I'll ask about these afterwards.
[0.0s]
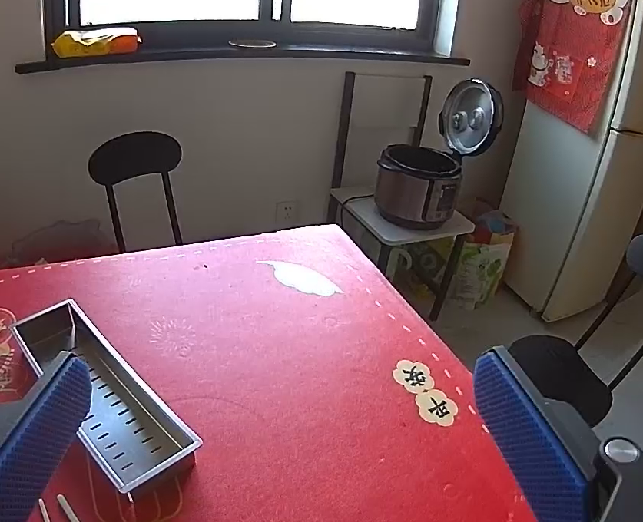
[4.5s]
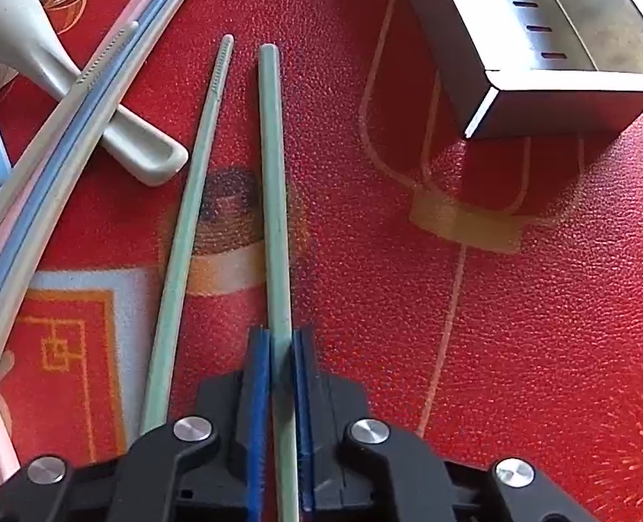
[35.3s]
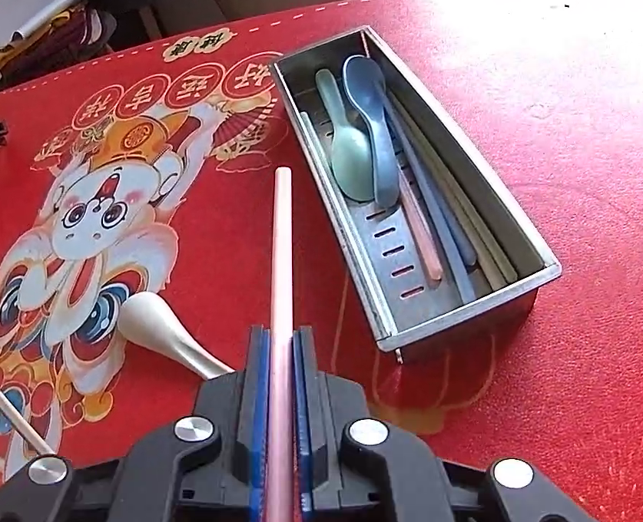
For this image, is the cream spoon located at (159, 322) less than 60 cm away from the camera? yes
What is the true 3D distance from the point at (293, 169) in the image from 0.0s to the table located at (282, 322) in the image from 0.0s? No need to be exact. Straight line: 107 cm.
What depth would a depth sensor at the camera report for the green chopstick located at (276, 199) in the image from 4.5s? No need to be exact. It's about 15 cm away.
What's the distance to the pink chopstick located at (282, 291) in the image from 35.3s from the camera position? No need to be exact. The depth is 13 cm.
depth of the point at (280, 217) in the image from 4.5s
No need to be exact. I'd say 14 cm.
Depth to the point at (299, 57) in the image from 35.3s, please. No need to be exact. Maybe 39 cm.
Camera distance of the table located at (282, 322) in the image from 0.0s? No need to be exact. Estimated at 66 cm.
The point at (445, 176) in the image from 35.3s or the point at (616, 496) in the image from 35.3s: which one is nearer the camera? It's the point at (616, 496) in the image from 35.3s.
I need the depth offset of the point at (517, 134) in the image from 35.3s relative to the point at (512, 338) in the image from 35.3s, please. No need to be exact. It's 8 cm deeper.
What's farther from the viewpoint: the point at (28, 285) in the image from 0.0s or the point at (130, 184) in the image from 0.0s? The point at (130, 184) in the image from 0.0s.
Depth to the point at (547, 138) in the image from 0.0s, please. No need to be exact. Depth: 170 cm.
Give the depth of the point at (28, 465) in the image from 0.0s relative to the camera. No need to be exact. Its depth is about 8 cm.
